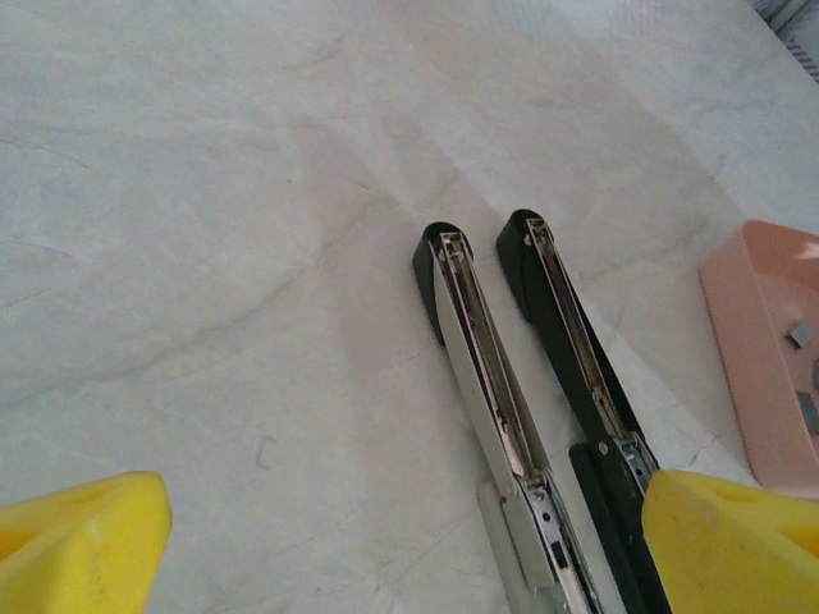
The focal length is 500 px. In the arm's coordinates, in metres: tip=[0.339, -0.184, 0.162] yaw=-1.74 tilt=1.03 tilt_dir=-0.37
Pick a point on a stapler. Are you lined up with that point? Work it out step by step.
Stapler: at (544, 572)
Spot straight below the gripper: (303, 560)
Gap right in the image: about 0.097 m
Gap up in the image: about -0.005 m
Image right, in the arm's axes = (cos(yaw), sin(yaw)) = (cos(-1.74), sin(-1.74)) = (-0.168, -0.986)
Image up, in the arm's axes = (-sin(yaw), cos(yaw)) = (0.986, -0.168)
Move = gap right * image right + gap up * image up = 0.097 * (-0.168, -0.986) + (-0.005) * (0.986, -0.168) = (-0.021, -0.095) m
New position = tip + move = (0.339, -0.184) + (-0.021, -0.095) = (0.318, -0.279) m
Length of the move = sqrt((-0.021)^2 + (-0.095)^2) = 0.097 m
Lined up (within 0.02 m)? 0.097 >= 0.02, so no
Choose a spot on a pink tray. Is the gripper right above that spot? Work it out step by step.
Pink tray: at (749, 299)
Spot straight below the gripper: (303, 560)
Gap right in the image: about 0.262 m
Gap up in the image: about 0.148 m
Image right, in the arm's axes = (cos(yaw), sin(yaw)) = (cos(-1.74), sin(-1.74)) = (-0.168, -0.986)
Image up, in the arm's axes = (-sin(yaw), cos(yaw)) = (0.986, -0.168)
Move = gap right * image right + gap up * image up = 0.262 * (-0.168, -0.986) + 0.148 * (0.986, -0.168) = (0.102, -0.283) m
New position = tip + move = (0.339, -0.184) + (0.102, -0.283) = (0.441, -0.467) m
Length of the move = sqrt(0.102^2 + (-0.283)^2) = 0.301 m
Lined up (within 0.02 m)? 0.301 >= 0.02, so no
